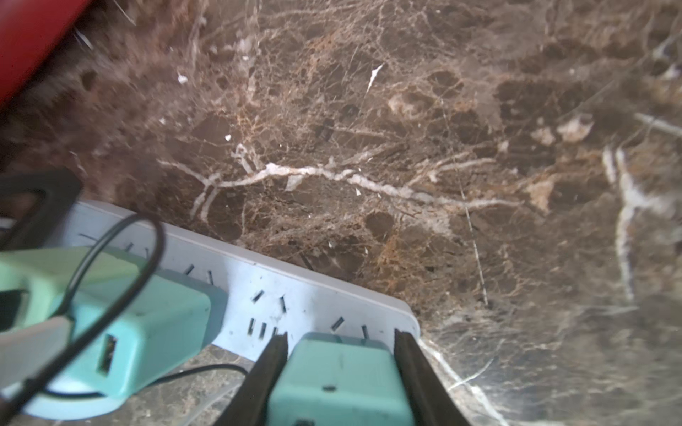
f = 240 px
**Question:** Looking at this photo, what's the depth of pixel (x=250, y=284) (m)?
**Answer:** 0.124 m or so.

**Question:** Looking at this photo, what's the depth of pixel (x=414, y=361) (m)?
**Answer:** 0.075 m or so.

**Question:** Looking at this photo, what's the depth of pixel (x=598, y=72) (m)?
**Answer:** 0.125 m or so.

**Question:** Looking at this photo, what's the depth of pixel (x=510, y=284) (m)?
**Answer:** 0.126 m or so.

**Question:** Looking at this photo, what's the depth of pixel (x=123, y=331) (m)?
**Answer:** 0.082 m or so.

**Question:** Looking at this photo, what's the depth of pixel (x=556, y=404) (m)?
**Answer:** 0.120 m or so.

